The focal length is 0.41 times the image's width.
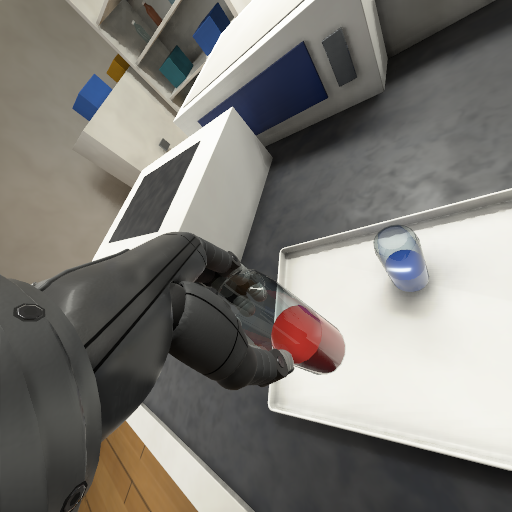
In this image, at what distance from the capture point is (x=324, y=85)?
528 mm

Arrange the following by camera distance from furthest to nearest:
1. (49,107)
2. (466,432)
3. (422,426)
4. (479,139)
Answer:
(49,107)
(479,139)
(422,426)
(466,432)

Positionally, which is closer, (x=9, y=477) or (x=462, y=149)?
(x=9, y=477)

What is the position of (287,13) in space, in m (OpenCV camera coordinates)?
(0.065, -0.499, 0.462)

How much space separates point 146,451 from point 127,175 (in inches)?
103.64

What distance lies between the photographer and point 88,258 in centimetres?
284.7

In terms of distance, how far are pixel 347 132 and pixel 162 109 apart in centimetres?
288.8

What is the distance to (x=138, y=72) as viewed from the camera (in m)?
2.345

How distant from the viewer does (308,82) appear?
20.69 inches

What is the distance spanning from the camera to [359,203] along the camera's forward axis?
422 mm

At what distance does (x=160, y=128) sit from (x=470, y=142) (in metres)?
3.005

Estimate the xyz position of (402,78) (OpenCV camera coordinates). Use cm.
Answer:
(32.0, -38.8, 49.1)

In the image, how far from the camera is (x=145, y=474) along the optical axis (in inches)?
61.15

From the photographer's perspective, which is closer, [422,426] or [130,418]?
[422,426]

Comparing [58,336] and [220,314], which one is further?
[220,314]

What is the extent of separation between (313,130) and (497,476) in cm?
68.2

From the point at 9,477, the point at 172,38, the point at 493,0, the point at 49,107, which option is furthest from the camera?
the point at 49,107

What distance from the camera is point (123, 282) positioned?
60mm

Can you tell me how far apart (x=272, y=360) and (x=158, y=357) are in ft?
0.200

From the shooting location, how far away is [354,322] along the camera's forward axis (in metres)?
0.333

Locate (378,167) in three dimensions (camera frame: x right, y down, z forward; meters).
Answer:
(0.235, -0.169, 0.430)

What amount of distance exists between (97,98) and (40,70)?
1.094 meters

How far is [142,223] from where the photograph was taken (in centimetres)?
59.8
